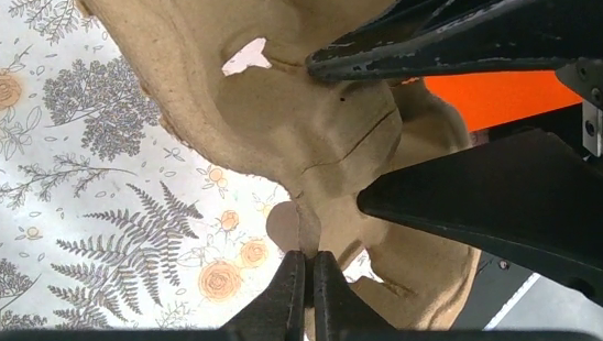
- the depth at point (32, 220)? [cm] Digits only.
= 38.7
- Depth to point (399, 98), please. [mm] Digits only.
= 175
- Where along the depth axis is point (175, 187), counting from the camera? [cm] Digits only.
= 43.1
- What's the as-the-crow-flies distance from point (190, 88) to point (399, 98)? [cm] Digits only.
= 8.6
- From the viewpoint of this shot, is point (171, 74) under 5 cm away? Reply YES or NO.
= NO.
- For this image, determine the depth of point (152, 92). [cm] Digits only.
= 11.5
